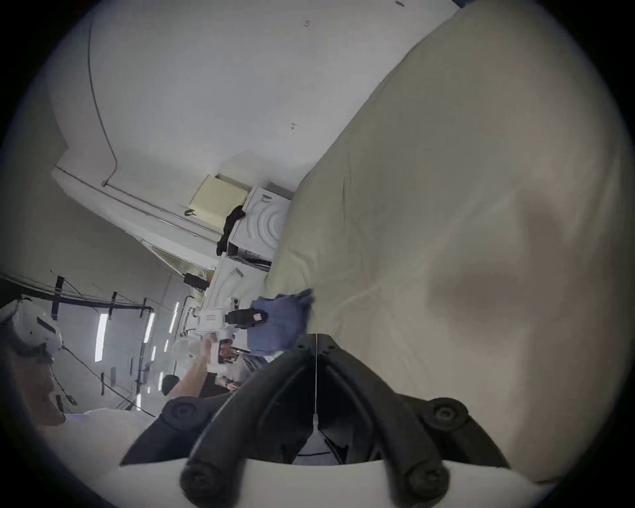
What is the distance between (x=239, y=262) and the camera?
48.00 inches

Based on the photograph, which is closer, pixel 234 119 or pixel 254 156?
pixel 234 119

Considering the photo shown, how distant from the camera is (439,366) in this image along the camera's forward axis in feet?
0.424

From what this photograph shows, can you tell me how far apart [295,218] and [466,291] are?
0.937m

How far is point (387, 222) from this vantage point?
277 mm

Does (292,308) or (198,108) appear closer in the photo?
(292,308)

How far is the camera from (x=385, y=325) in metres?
0.212

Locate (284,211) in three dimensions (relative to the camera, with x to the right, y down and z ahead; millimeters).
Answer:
(-274, -354, 1498)

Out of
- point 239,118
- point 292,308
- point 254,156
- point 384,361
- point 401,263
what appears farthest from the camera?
point 254,156

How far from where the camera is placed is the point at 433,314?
0.521 feet

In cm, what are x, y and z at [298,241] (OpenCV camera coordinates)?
(-7.4, -5.1, 73.4)

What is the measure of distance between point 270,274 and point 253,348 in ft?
2.084

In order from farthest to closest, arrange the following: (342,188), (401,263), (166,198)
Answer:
(166,198), (342,188), (401,263)

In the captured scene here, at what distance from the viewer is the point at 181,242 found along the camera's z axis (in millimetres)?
1795

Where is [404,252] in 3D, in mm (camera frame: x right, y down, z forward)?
(112, -2, 227)

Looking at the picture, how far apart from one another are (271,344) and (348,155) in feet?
2.092

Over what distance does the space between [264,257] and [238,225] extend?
304 mm

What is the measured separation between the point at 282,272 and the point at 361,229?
0.538 meters

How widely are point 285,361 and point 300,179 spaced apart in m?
1.564

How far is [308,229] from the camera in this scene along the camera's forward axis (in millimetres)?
669

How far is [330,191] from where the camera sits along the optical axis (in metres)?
0.602

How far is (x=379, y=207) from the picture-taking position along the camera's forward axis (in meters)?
0.308

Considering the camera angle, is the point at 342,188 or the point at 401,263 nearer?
the point at 401,263
